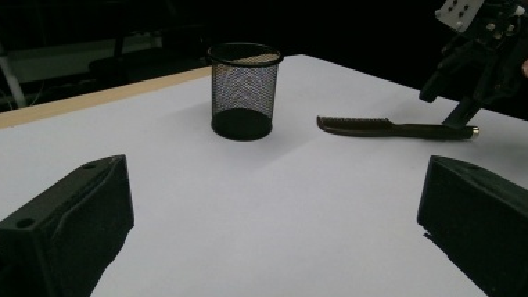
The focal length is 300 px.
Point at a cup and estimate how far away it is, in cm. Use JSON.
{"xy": [234, 96], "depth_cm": 34.8}
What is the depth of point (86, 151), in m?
0.340
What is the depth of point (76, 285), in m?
0.068
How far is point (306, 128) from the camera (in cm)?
42.3
